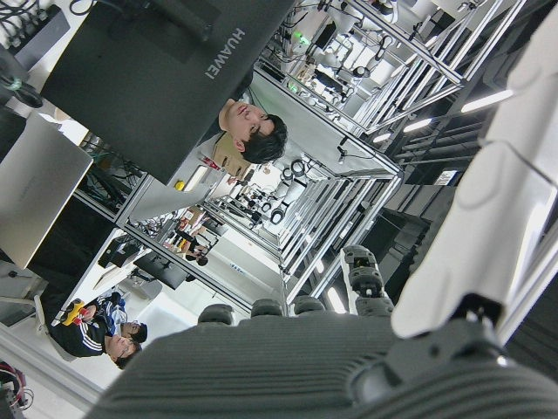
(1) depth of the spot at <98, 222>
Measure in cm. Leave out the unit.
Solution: 238.4
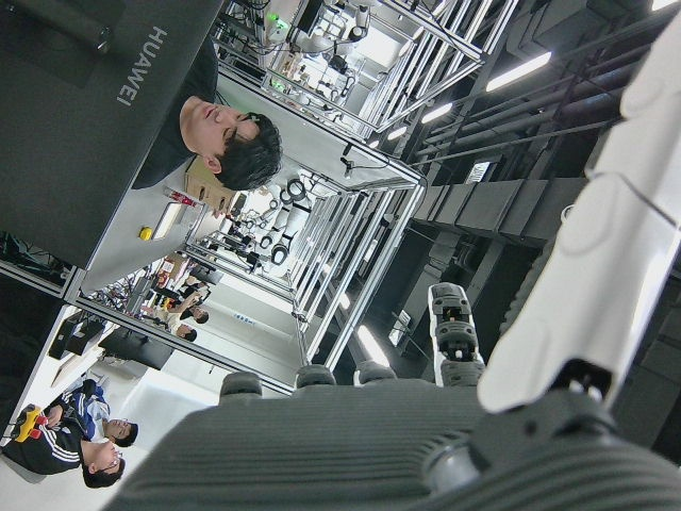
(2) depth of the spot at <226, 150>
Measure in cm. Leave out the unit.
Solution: 132.4
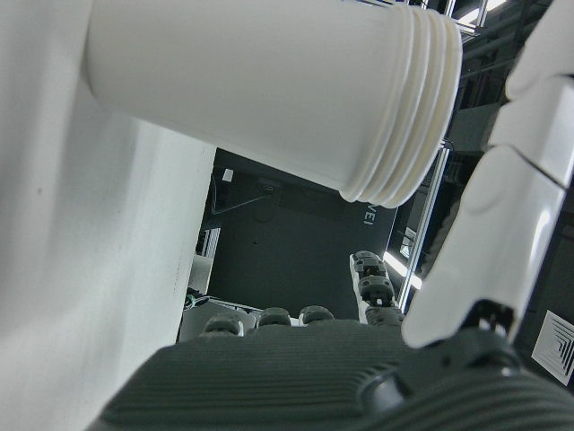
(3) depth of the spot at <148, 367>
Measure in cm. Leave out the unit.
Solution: 8.5
